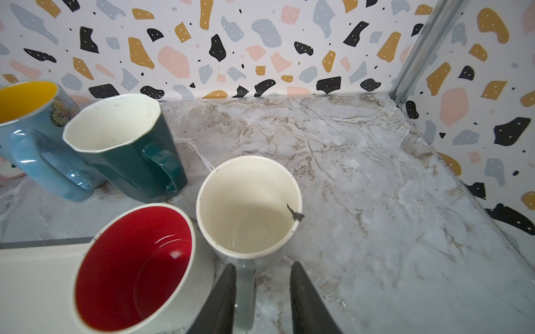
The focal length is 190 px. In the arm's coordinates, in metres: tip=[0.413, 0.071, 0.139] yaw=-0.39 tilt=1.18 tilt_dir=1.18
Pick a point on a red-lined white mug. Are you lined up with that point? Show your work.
Red-lined white mug: at (143, 280)
Spot straight below the gripper: (262, 306)
Gap right in the image ~ -0.122 m
Gap up in the image ~ 0.021 m
Image right, in the arm's axes = (cos(yaw), sin(yaw)) = (cos(-0.39), sin(-0.39)) = (0.925, -0.380)
Image up, in the arm's axes = (-sin(yaw), cos(yaw)) = (0.380, 0.925)
Move = gap right * image right + gap up * image up = -0.122 * (0.925, -0.380) + 0.021 * (0.380, 0.925) = (-0.105, 0.066) m
New position = tip + move = (0.413, 0.071) + (-0.105, 0.066) = (0.308, 0.137) m
Length of the move = sqrt((-0.105)**2 + 0.066**2) = 0.124 m
Lined up (within 0.02 m)? 0.124 >= 0.02, so no
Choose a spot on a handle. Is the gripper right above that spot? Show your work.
Handle: at (155, 153)
Spot straight below the gripper: (262, 306)
Gap right in the image ~ -0.098 m
Gap up in the image ~ 0.099 m
Image right, in the arm's axes = (cos(yaw), sin(yaw)) = (cos(-0.39), sin(-0.39)) = (0.925, -0.380)
Image up, in the arm's axes = (-sin(yaw), cos(yaw)) = (0.380, 0.925)
Move = gap right * image right + gap up * image up = -0.098 * (0.925, -0.380) + 0.099 * (0.380, 0.925) = (-0.053, 0.129) m
New position = tip + move = (0.413, 0.071) + (-0.053, 0.129) = (0.360, 0.200) m
Length of the move = sqrt((-0.053)**2 + 0.129**2) = 0.139 m
Lined up (within 0.02 m)? 0.139 >= 0.02, so no
